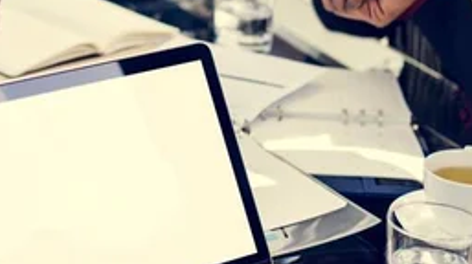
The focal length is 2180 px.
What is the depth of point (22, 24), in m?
2.474
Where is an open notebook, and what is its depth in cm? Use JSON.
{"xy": [63, 30], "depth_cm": 244.3}
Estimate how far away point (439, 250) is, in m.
1.974
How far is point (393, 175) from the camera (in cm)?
220.6
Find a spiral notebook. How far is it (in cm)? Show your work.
Location: (346, 127)
Edge pixels: (258, 123), (415, 134)
Span in pixels = sqrt((415 - 258)^2 + (134 - 123)^2) = 157 px
Actual span: about 16.8 cm
Distance = focal length * actual span / span in pixels = 2180 * 16.8 / 157 = 233.3 cm
